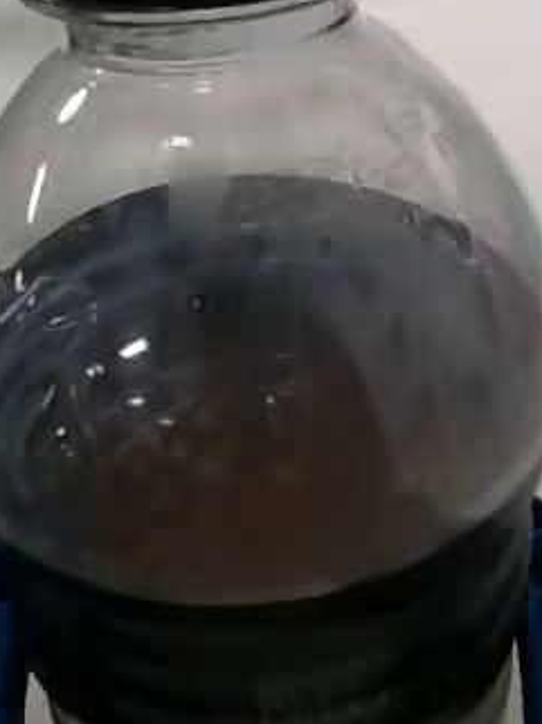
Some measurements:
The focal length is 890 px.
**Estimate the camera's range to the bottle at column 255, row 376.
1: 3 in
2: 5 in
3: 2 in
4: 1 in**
1

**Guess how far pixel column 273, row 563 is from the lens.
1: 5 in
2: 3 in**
2

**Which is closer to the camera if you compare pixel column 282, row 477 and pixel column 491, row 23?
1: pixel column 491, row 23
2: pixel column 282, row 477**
2

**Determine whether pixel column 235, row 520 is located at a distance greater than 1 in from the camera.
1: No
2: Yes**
2

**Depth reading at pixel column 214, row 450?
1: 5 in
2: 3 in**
2

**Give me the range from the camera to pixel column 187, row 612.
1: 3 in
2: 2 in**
1

